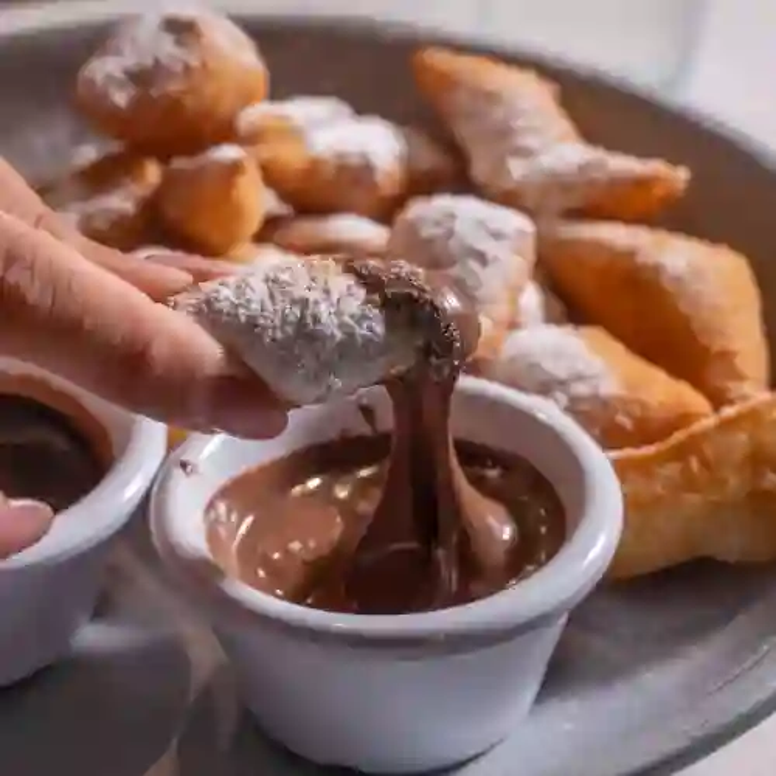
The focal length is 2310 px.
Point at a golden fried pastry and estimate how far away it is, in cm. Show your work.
Location: (536, 142)
Edge pixels: (415, 70), (657, 210)
Size in pixels = sqrt((657 - 415)**2 + (210 - 70)**2) = 280 px
Actual size ~ 5.2 cm
Distance from the camera = focal length * actual size / size in pixels = 2310 * 5.2 / 280 = 42.9 cm
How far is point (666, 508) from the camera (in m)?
0.350
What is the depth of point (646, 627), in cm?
35.4
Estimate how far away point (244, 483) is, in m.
0.336
